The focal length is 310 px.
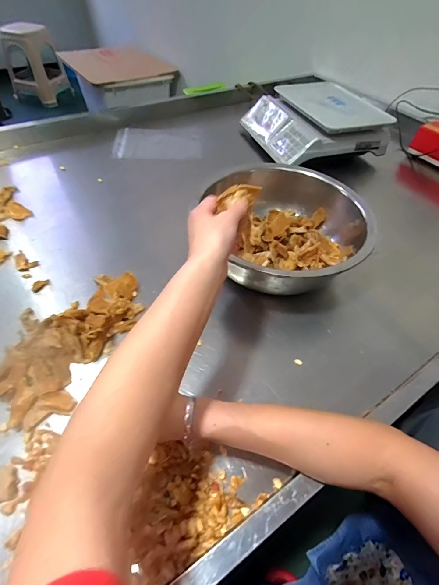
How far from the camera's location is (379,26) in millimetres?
1249

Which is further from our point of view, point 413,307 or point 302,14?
point 302,14

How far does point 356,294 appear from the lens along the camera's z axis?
1322mm

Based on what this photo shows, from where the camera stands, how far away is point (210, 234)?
31.1 cm

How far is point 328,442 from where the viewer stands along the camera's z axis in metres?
0.322

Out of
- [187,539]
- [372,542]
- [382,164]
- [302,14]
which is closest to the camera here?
[187,539]

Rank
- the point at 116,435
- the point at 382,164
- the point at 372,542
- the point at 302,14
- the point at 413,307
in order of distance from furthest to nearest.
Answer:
the point at 302,14, the point at 413,307, the point at 382,164, the point at 372,542, the point at 116,435

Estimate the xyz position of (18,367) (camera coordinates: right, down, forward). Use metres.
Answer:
(-0.301, 0.112, 0.462)

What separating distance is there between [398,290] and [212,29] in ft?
7.014

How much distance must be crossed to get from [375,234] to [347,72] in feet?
3.389

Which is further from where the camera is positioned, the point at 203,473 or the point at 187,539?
the point at 203,473

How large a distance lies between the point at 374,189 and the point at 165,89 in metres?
1.895

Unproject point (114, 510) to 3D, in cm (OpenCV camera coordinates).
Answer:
(-6.4, 13.3, 18.8)

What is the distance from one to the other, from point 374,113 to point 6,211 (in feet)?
3.300

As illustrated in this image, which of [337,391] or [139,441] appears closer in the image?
[139,441]

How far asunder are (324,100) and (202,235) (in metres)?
0.919

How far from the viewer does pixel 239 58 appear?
2.151 m

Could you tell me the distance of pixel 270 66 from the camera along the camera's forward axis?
77.79 inches

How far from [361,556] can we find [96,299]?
22.37 inches

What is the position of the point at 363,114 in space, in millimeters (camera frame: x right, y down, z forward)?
(424, -524, 910)

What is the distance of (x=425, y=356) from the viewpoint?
1285mm

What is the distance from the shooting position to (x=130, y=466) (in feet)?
0.684

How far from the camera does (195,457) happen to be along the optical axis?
40.0 centimetres
